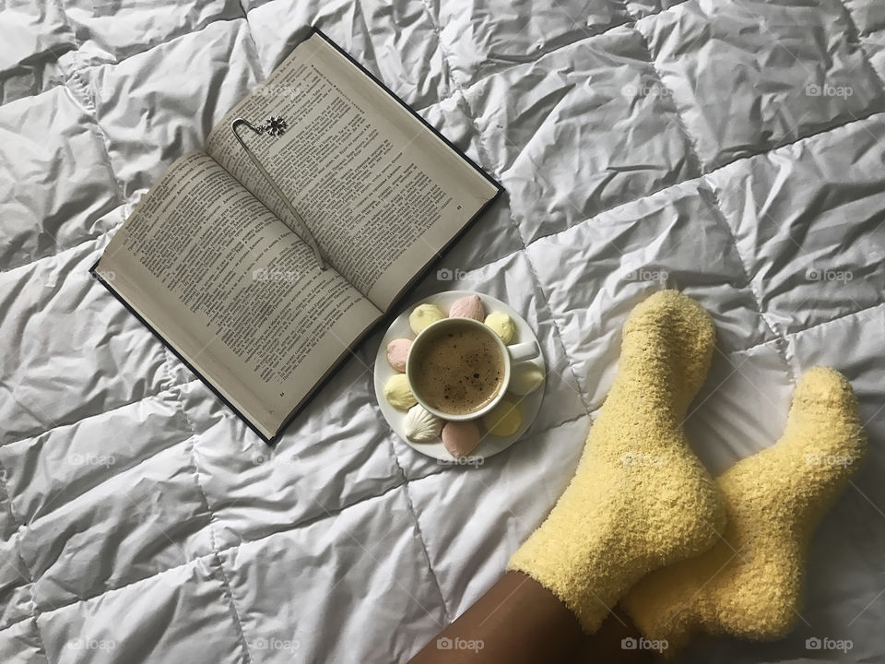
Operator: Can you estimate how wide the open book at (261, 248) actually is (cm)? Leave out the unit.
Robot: 27.5
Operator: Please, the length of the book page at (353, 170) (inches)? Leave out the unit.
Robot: 7.9
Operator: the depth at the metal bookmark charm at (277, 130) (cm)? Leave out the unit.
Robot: 86.5
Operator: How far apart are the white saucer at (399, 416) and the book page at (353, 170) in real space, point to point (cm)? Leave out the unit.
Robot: 20.8
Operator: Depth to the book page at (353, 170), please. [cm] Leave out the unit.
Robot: 85.4
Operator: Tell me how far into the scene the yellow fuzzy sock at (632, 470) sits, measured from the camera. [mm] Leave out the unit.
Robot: 783
